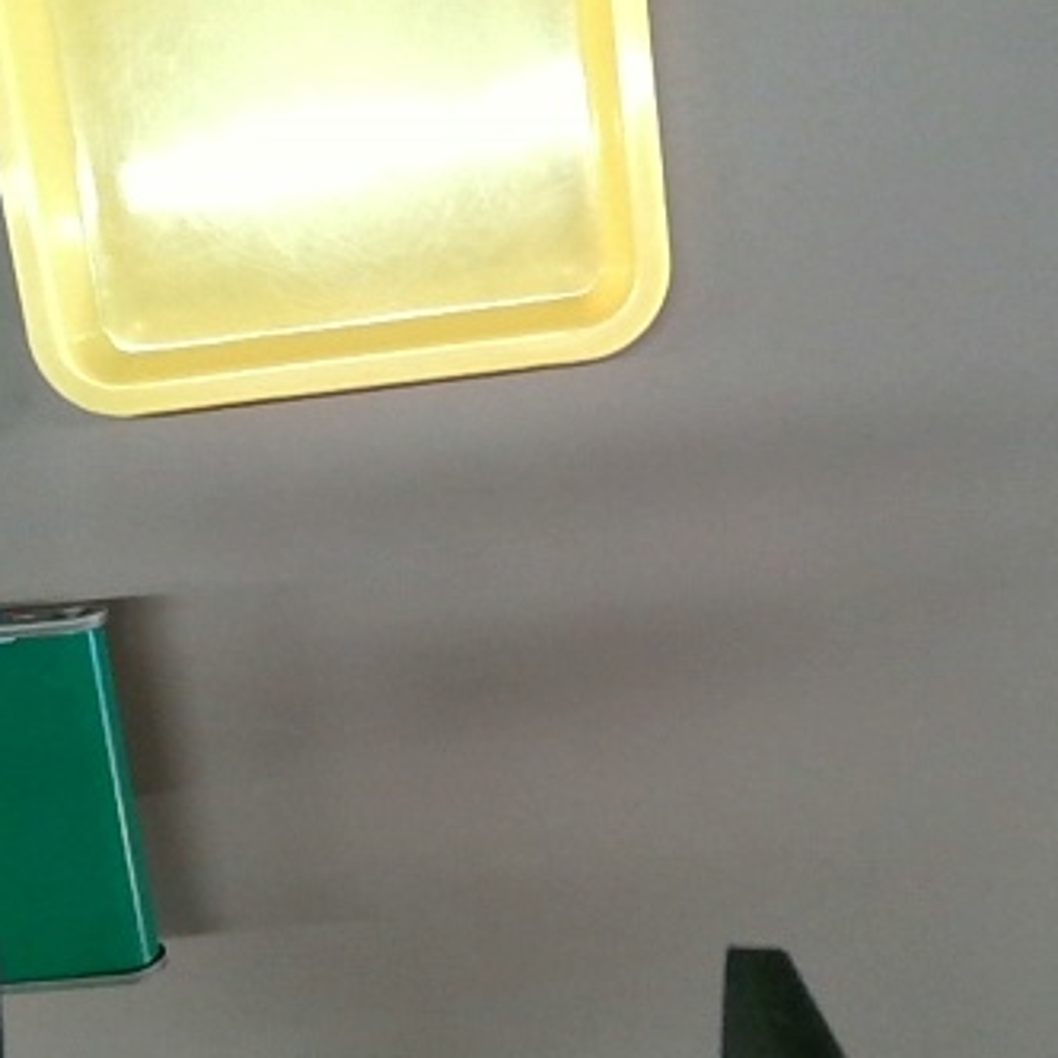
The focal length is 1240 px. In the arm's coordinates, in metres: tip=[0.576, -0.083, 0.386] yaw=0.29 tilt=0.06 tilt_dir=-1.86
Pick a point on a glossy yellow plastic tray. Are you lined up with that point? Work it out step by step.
Glossy yellow plastic tray: at (313, 43)
Spot straight below the gripper: (451, 515)
Offset right in the image ≈ -0.054 m
Offset up in the image ≈ 0.200 m
Image right, in the arm's axes = (cos(yaw), sin(yaw)) = (cos(0.29), sin(0.29)) = (0.958, 0.286)
Image up, in the arm's axes = (-sin(yaw), cos(yaw)) = (-0.286, 0.958)
Move = offset right × image right + offset up × image up = -0.054 × (0.958, 0.286) + 0.200 × (-0.286, 0.958) = (-0.109, 0.176) m
Goal = tip + move = (0.576, -0.083) + (-0.109, 0.176) = (0.467, 0.093) m
Length of the move = √((-0.109)² + 0.176²) = 0.207 m
Lined up (within 0.02 m)? 0.207 ≥ 0.02, so no
